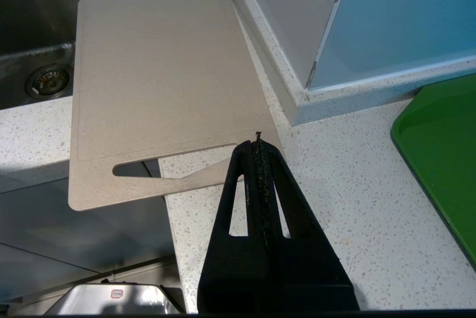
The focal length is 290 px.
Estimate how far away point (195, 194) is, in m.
0.314
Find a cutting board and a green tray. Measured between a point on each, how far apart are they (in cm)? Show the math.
Cutting board: at (169, 100), depth ≈ 36.5 cm
Green tray: at (451, 126), depth ≈ 35.4 cm
Gap in the image plane ≈ 35.8 cm
Depth gap = 36.5 − 35.4 = 1.1 cm
Total distance = √(gap in the image plane² + depth gap²) = √(35.8² + 1.1²) = 35.8 cm
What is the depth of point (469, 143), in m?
0.343
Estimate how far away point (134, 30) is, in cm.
42.2
